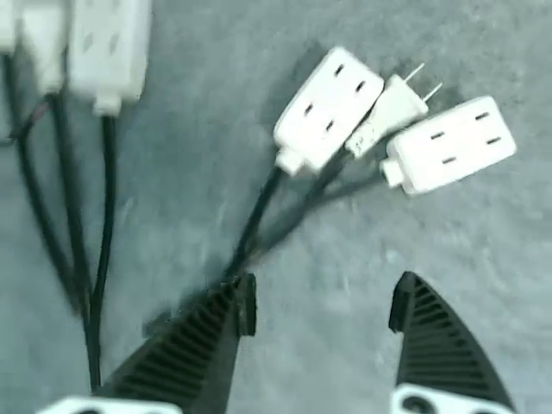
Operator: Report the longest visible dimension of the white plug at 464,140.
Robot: 6.1 cm
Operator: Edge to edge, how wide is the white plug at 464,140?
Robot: 3.2 cm
